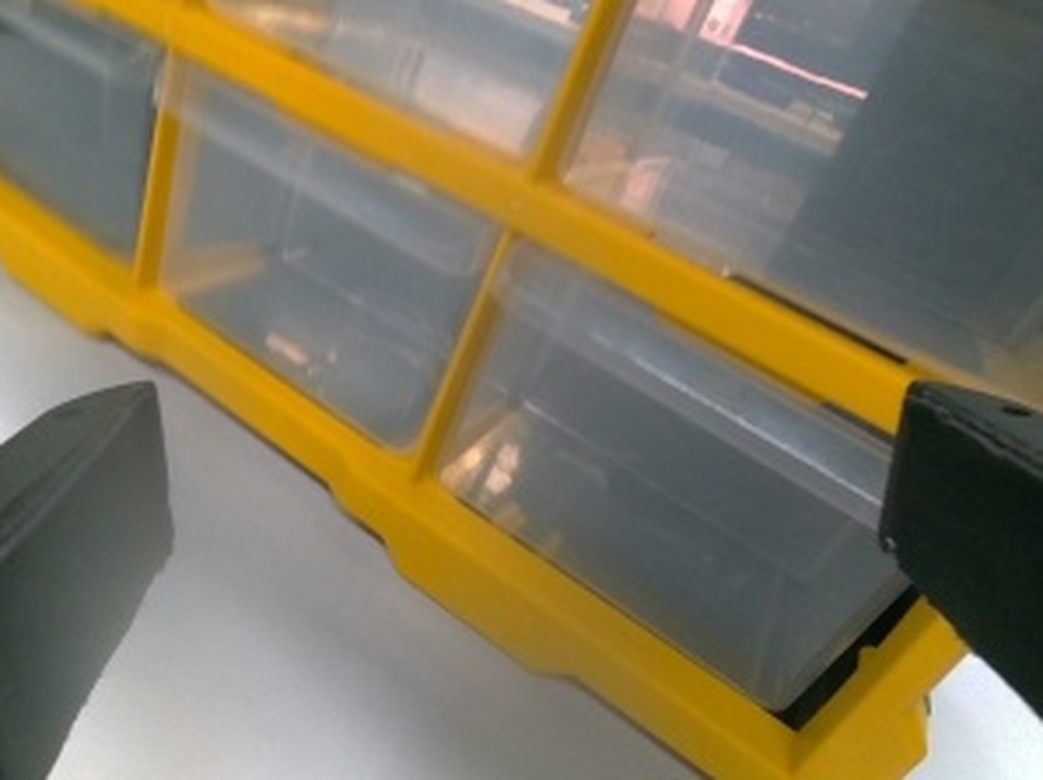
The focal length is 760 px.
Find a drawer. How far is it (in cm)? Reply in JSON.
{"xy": [670, 501], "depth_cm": 18.7}
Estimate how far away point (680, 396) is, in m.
0.166
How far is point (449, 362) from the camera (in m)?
0.204
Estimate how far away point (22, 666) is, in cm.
6.5
